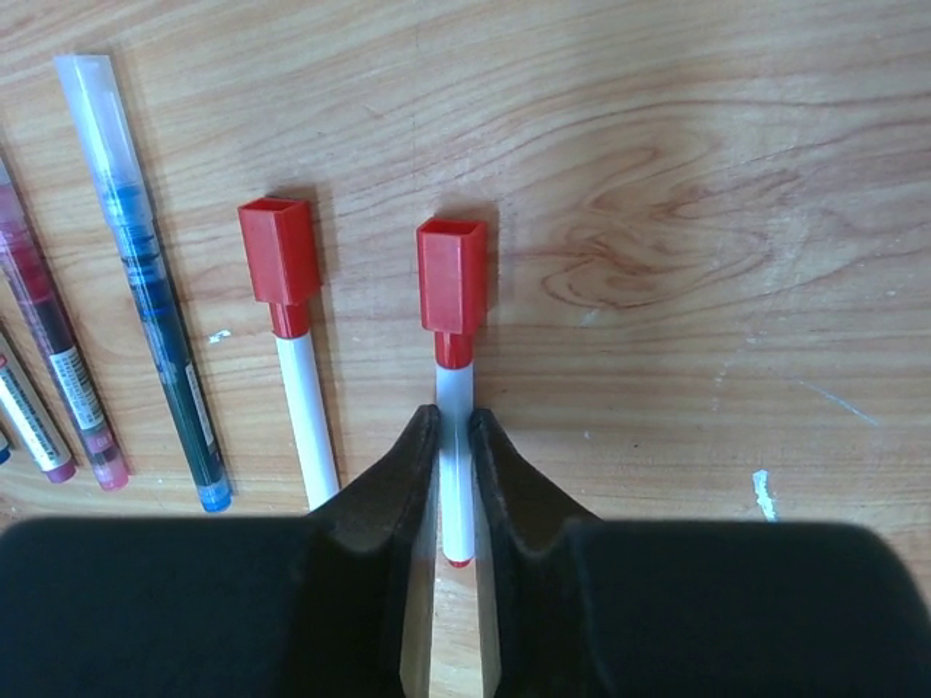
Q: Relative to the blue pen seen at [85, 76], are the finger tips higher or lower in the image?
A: The finger tips are lower in the image.
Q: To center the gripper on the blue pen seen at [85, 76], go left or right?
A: Hmm, left.
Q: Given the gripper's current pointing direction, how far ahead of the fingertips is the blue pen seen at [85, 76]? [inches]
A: 2.0 in more.
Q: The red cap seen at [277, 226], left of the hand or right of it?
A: Confirmed: left.
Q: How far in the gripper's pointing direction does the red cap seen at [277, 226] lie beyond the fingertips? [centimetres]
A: Looks like 2.2 cm.
